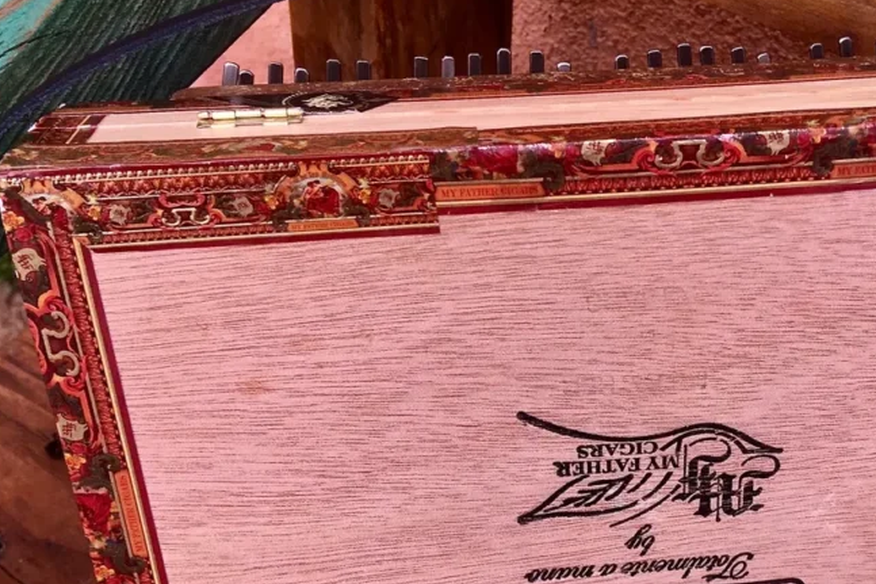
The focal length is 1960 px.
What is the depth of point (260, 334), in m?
0.44
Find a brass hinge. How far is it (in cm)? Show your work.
Pixel: (249, 115)
Edges: (198, 118), (302, 113)
Size in the image = √((302 - 198)² + (118 - 113)²) = 104 px
Physical size ≈ 2.4 cm
Distance = focal length × physical size / size in the image = 1960 × 2.4 / 104 = 45.2 cm
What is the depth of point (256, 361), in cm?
44.1
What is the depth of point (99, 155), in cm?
42.6
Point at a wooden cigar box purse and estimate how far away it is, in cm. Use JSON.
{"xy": [607, 422], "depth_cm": 45.9}
